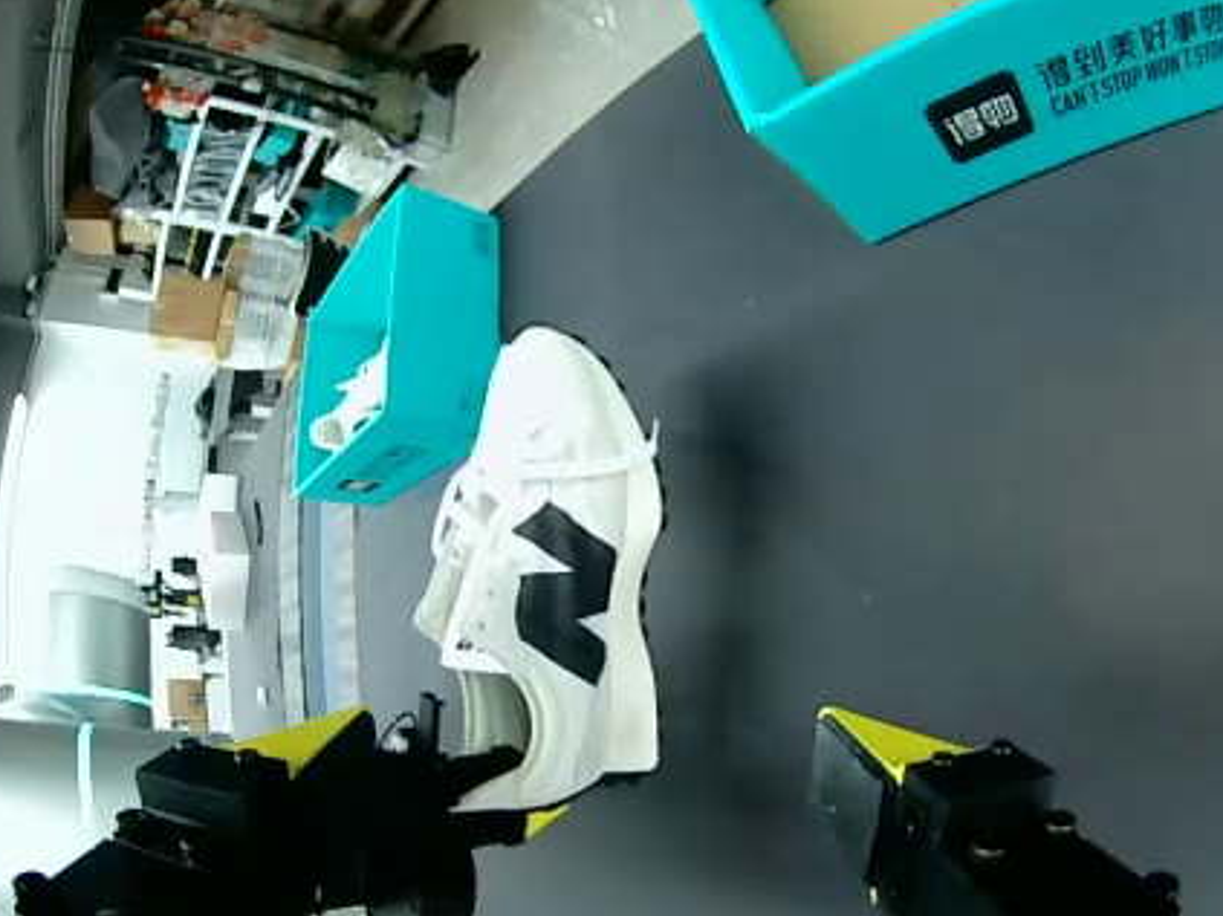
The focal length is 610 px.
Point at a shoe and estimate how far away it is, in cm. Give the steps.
Location: (547, 521)
Edge pixels: (435, 566), (643, 569)
Size in pixels = sqrt((643 - 435)^2 + (569 - 566)^2) = 208 px
True size: about 11.9 cm
Depth = focal length * true size / size in pixels = 610 * 11.9 / 208 = 34.9 cm
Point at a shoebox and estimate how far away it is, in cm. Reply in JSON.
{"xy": [915, 47], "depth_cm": 18.7}
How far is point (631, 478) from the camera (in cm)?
33.9
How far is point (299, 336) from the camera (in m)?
2.650
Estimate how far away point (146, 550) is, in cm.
326.5
